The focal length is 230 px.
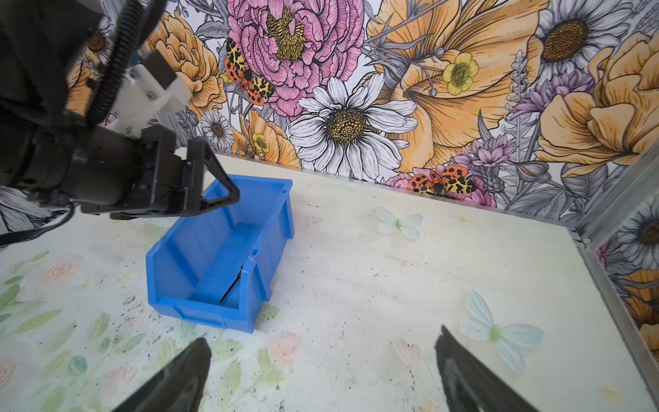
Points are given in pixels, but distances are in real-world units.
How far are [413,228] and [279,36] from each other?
507 mm

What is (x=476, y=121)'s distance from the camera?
1.559 feet

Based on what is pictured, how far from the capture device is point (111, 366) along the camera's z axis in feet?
1.059

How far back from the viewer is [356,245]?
47.0 cm

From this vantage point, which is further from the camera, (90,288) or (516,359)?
(90,288)

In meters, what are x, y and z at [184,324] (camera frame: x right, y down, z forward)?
(-0.219, 0.159, 0.363)

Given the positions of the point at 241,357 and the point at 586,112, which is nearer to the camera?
the point at 241,357

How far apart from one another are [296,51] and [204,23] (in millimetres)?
258

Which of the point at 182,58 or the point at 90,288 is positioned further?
the point at 182,58

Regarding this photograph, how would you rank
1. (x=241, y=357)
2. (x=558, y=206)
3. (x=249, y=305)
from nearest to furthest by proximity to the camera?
(x=249, y=305) → (x=241, y=357) → (x=558, y=206)

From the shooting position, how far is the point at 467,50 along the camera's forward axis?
0.417m

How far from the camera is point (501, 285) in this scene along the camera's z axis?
1.302 ft

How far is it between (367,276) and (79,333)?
47.1 centimetres

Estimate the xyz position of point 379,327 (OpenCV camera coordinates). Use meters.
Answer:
(0.085, 0.159, 0.353)

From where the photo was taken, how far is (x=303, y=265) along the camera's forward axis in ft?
1.437

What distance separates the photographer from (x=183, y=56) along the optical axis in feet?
2.147

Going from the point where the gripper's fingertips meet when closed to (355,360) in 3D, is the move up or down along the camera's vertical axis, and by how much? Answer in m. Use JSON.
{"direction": "down", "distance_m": 0.138}

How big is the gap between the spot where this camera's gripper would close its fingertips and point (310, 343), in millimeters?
275

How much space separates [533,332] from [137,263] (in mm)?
691

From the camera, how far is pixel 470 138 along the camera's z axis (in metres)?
0.497

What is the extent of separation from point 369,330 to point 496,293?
23.0 cm

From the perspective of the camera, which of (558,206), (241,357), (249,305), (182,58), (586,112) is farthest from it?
(182,58)

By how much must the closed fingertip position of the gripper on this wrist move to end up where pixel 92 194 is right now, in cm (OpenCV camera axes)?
(-16.6, -6.6, 7.2)

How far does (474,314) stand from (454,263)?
93 mm

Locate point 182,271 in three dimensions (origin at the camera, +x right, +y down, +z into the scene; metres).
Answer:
(-0.229, 0.083, 0.373)

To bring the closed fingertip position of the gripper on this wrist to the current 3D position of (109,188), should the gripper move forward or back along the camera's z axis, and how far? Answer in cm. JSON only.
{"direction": "forward", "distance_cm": 7.9}

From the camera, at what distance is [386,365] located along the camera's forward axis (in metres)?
0.316
